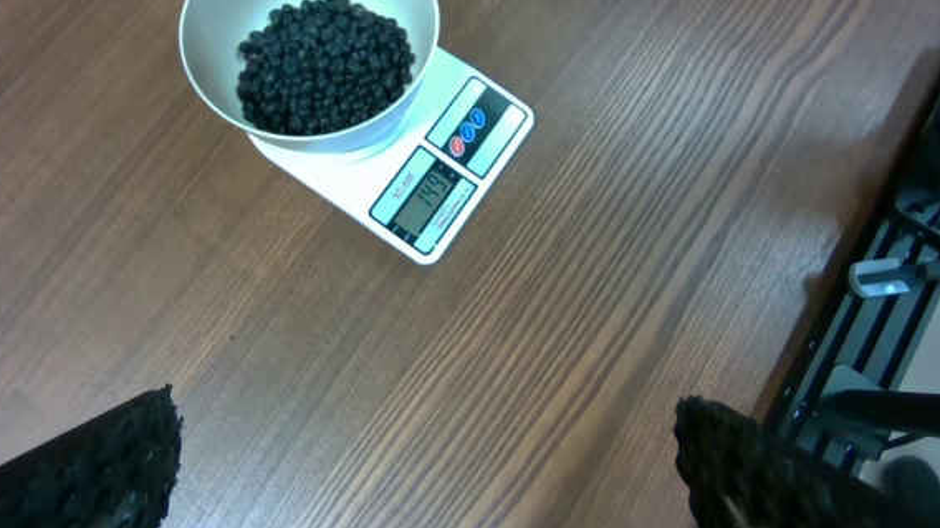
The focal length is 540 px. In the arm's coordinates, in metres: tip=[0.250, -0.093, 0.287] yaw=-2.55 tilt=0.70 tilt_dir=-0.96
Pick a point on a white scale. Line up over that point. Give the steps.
White scale: at (411, 184)
Where the gripper would land: (447, 382)
Gap right in the picture ~ -0.029 m
Gap up in the picture ~ 0.143 m
Picture right, in the arm's axes = (cos(yaw), sin(yaw)) = (cos(-2.55), sin(-2.55)) = (-0.830, -0.558)
Picture up, in the arm's axes = (-sin(yaw), cos(yaw)) = (0.558, -0.830)
Move = gap right * picture right + gap up * picture up = -0.029 * (-0.830, -0.558) + 0.143 * (0.558, -0.830) = (0.104, -0.103) m
New position = tip + move = (0.250, -0.093) + (0.104, -0.103) = (0.354, -0.196) m
Distance to move = sqrt(0.104**2 + (-0.103)**2) = 0.146 m
Lined up before moving (within 0.02 m)? 0.146 >= 0.02, so no
